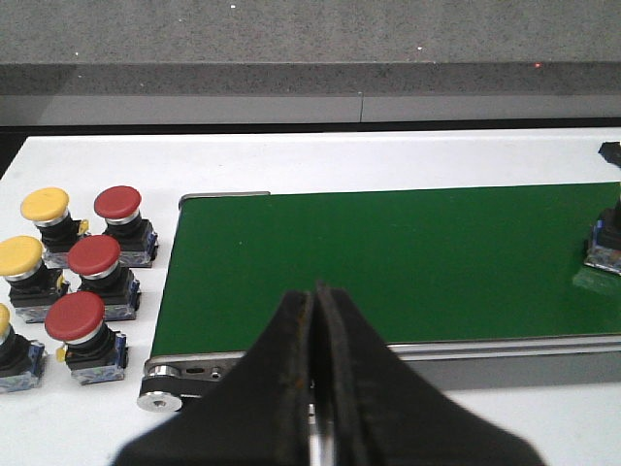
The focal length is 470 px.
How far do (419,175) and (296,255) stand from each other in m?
0.228

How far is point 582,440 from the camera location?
33.7 centimetres

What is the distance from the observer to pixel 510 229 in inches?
15.36

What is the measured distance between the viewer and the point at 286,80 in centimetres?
54.7

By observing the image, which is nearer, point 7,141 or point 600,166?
point 600,166

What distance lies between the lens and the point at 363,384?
0.240ft

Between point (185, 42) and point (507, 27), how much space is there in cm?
39.3

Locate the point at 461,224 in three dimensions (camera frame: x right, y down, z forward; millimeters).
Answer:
(124, 11, 394)

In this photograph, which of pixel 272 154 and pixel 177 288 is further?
pixel 272 154

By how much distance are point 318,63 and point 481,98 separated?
0.205 meters

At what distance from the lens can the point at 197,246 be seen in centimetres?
37.9

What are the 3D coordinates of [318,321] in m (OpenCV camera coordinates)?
(0.002, 0.025, 0.109)

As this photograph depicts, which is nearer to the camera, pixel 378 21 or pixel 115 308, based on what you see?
pixel 115 308

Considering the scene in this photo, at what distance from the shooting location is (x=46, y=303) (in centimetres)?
39.0

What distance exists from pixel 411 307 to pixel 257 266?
11.8 cm

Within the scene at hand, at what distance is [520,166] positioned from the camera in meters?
0.550

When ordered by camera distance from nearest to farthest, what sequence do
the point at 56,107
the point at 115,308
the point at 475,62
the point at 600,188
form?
the point at 115,308 < the point at 600,188 < the point at 475,62 < the point at 56,107

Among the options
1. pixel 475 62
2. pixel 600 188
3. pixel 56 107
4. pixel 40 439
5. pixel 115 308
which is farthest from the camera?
pixel 56 107

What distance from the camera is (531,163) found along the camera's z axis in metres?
0.554

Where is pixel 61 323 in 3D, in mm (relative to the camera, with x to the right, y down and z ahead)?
(-168, 75, 323)

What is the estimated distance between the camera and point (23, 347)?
1.157 feet

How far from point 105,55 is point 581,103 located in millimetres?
567

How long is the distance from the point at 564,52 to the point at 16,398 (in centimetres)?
63.0
